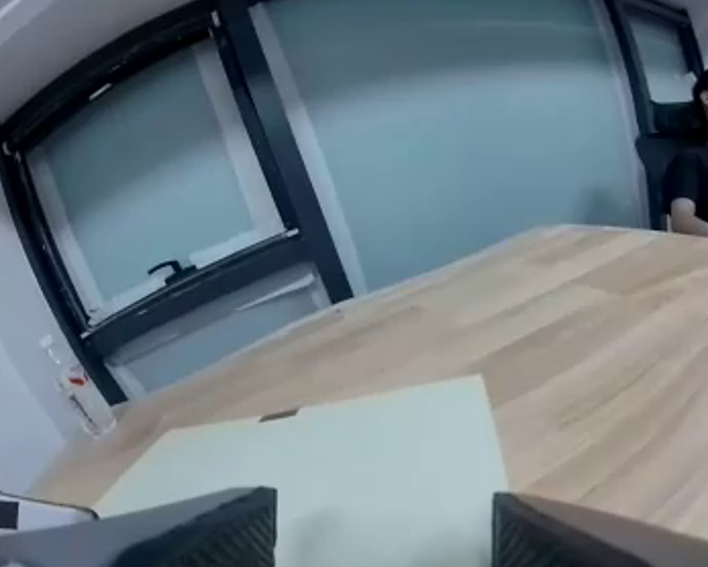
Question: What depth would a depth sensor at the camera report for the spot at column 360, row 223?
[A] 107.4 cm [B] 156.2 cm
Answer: A

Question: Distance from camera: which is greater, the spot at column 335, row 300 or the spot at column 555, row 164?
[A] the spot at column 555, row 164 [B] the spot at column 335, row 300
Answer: A

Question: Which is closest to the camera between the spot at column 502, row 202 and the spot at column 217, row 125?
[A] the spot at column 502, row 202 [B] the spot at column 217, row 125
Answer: B

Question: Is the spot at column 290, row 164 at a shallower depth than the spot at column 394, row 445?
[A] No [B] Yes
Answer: A

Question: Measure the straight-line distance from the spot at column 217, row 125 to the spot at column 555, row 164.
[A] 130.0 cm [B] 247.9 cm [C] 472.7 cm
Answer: A

